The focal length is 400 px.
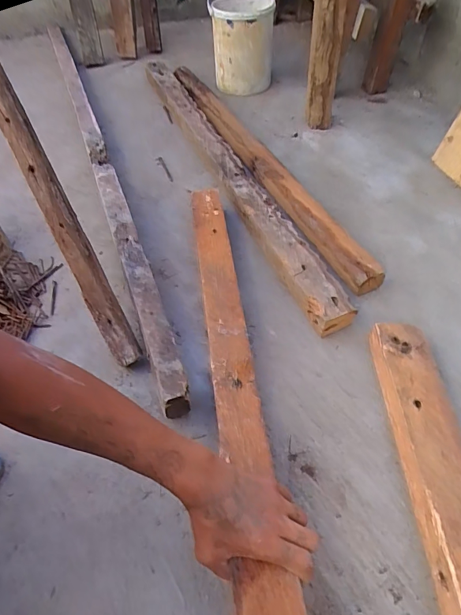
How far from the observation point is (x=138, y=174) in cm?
99.9

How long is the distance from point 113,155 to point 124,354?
715 millimetres

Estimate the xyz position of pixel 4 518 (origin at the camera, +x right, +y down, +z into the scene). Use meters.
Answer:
(-0.282, 0.263, 0.491)

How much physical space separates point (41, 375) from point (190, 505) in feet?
0.595

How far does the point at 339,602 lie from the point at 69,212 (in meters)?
0.614

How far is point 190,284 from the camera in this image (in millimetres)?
724

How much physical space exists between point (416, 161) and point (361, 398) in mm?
678

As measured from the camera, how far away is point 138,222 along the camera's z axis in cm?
84.7

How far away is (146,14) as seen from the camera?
1.426m

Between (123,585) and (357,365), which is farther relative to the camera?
(357,365)

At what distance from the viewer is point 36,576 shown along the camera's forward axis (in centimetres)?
45.0

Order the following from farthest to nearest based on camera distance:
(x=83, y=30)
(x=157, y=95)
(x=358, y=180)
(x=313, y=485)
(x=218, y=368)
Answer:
(x=83, y=30) → (x=157, y=95) → (x=358, y=180) → (x=218, y=368) → (x=313, y=485)

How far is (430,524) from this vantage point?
0.423 meters

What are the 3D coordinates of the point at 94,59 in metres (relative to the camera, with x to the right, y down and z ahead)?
(-0.500, -0.913, 1.477)

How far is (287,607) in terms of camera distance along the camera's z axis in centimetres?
35.5

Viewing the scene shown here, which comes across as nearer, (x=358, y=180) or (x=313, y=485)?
(x=313, y=485)

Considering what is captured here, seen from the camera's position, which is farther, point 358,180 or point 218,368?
point 358,180

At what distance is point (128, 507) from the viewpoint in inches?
19.19

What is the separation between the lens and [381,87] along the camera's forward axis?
1306 millimetres

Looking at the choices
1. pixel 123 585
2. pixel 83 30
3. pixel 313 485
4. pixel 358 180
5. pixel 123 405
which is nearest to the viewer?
pixel 123 405

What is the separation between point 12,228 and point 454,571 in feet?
3.125

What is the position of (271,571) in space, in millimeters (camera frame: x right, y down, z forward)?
(39, 249, 374)

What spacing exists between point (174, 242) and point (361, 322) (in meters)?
0.385
